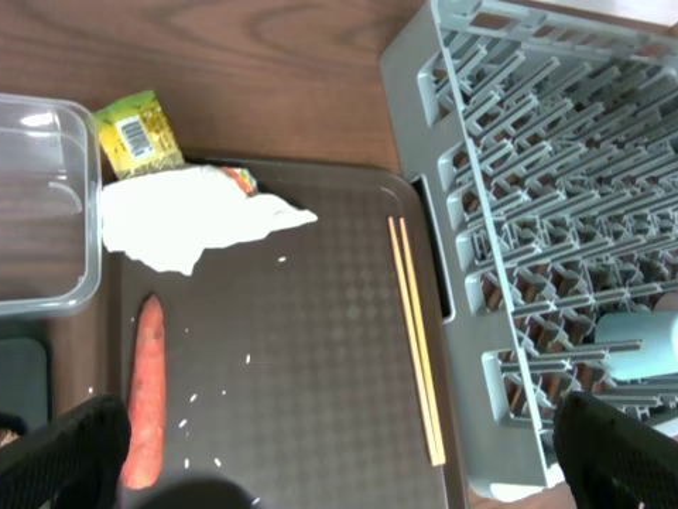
what is distance of the white tissue at x=178, y=212 to the camera
Roughly is fine.
Answer: That's 356 mm.
What lateral offset do the fingertips have to make up to be aligned with the white tissue at x=178, y=212? Roughly is fine.
Answer: I'd say 128 mm left.
